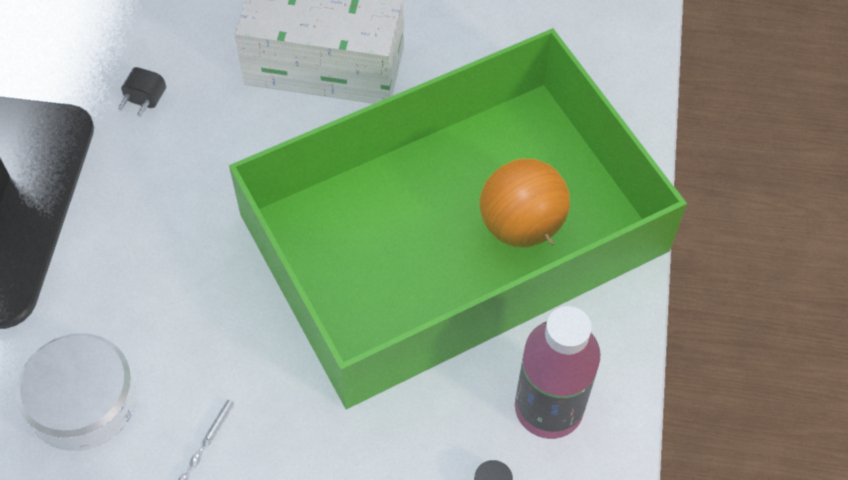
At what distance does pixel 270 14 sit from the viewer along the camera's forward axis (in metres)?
1.053

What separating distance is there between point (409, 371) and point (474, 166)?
20.6 centimetres

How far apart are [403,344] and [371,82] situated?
0.273 meters

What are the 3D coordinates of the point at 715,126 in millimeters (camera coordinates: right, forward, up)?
(467, 1965, 182)

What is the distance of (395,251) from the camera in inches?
39.91

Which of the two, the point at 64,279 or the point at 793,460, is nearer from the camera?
the point at 64,279

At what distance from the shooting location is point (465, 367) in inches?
37.96

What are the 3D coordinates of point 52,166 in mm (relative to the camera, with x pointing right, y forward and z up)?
(-316, 1045, 63)

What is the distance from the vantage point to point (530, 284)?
929 millimetres

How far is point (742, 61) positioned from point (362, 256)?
121.4 cm

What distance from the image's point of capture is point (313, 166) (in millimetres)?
1023

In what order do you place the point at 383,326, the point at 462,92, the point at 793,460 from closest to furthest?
the point at 383,326 → the point at 462,92 → the point at 793,460

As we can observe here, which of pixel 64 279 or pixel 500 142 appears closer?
pixel 64 279

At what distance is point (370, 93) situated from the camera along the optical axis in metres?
1.081

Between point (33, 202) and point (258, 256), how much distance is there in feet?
0.642

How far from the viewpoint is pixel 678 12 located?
115.1 centimetres

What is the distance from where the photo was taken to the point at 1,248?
1.004 meters

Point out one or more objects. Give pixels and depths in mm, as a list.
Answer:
- charger (142, 89): 1069 mm
